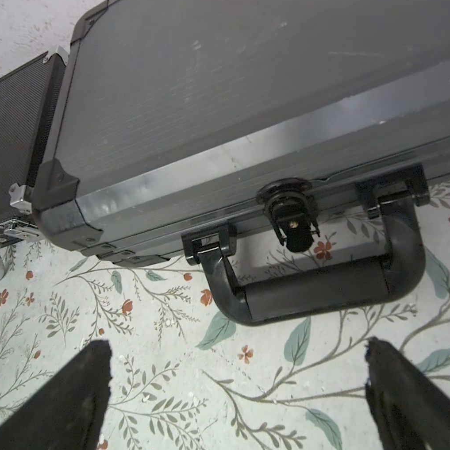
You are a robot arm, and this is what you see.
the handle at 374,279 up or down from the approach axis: down
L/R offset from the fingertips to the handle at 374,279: 8 cm right
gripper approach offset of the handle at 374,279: 8 cm
